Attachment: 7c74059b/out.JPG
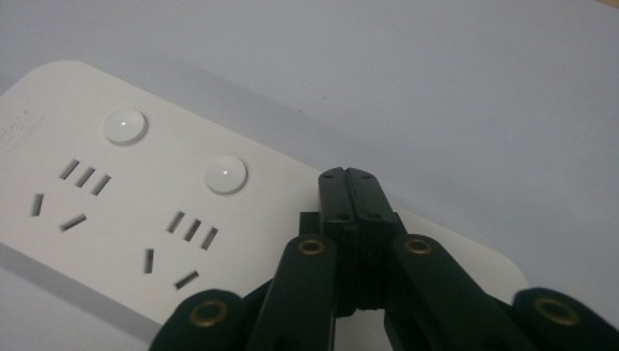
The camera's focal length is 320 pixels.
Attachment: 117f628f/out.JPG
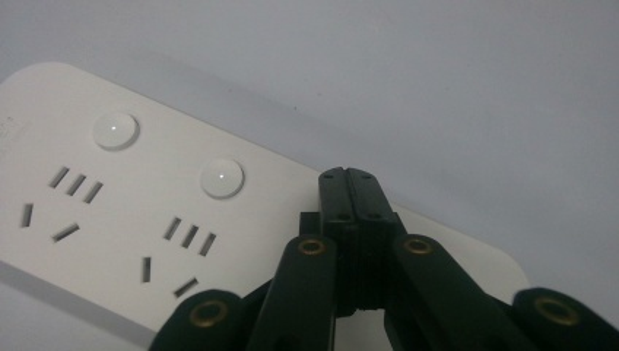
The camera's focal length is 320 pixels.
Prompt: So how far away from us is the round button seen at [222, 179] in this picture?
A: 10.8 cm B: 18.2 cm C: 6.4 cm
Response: A

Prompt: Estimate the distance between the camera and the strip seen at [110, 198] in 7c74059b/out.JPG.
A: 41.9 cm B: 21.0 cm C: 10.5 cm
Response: C

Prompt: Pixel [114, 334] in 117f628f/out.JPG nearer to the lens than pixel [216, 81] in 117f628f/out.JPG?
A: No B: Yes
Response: B

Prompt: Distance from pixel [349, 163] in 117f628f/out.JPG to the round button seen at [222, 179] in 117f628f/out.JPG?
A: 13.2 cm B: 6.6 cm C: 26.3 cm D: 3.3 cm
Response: B

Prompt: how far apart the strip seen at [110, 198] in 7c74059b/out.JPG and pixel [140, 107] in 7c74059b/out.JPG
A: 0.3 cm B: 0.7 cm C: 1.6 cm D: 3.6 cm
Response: D

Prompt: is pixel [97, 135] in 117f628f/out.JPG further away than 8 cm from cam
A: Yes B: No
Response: A

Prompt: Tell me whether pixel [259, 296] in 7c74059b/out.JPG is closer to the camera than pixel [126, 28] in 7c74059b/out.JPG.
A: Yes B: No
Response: A

